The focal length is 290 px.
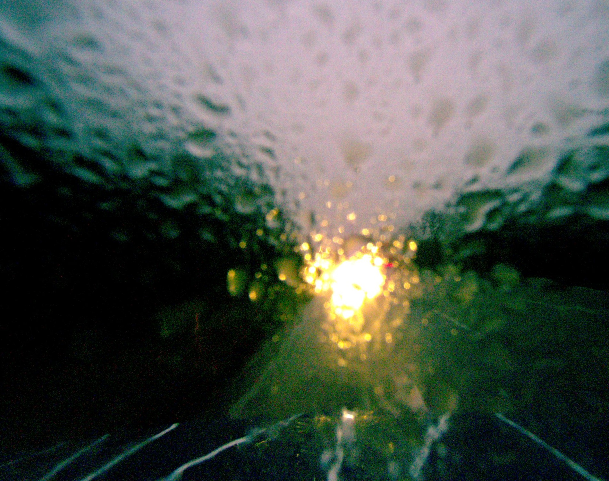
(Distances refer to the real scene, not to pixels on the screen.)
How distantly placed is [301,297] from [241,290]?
447cm

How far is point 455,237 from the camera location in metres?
59.7

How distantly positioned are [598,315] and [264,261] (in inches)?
799

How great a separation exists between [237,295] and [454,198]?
203ft

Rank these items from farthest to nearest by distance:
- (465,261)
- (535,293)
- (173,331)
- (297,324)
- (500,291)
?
(465,261)
(500,291)
(535,293)
(173,331)
(297,324)

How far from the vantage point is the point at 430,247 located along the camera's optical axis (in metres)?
49.7

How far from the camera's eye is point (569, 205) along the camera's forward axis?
25045mm

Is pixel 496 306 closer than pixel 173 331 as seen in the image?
Yes

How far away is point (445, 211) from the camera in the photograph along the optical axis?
7060cm

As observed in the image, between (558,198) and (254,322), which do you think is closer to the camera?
(254,322)

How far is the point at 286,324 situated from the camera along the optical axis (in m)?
8.32

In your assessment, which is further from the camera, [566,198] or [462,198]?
[462,198]

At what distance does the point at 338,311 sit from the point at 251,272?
12472 mm

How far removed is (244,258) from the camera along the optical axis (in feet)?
66.5

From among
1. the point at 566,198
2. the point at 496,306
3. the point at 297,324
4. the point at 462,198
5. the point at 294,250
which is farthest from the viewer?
the point at 462,198

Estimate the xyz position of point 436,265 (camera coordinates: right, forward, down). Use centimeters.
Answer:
(2010, 4188, 380)

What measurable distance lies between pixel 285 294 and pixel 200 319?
5131mm

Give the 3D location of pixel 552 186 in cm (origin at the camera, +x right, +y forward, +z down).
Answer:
(2275, 2422, -507)

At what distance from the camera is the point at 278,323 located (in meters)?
8.38

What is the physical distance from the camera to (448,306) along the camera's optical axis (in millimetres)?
9496

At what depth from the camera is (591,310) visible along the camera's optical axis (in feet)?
23.6

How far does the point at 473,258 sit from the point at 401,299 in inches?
1005

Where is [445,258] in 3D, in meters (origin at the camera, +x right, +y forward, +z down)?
(22.35, 43.35, 2.76)
